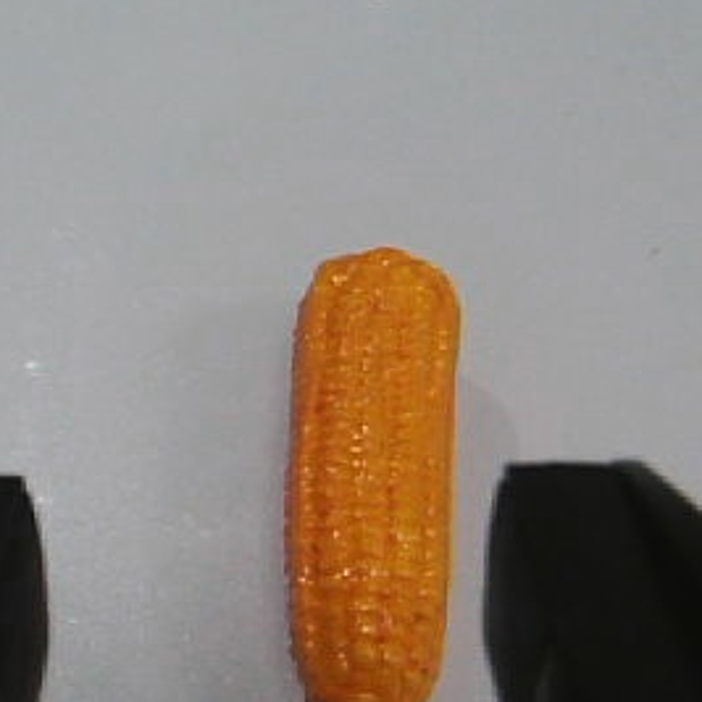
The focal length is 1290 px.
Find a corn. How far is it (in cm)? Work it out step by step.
Pixel: (366, 535)
Endpoints: (286, 502), (449, 508)
Apparent size = sqrt((449 - 286)**2 + (508 - 502)**2) = 163 px
Actual size ~ 4.0 cm
Distance = focal length * actual size / apparent size = 1290 * 4.0 / 163 = 31.7 cm
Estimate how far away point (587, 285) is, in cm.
40.4
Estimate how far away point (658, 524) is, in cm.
10.1
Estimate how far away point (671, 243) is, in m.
0.41
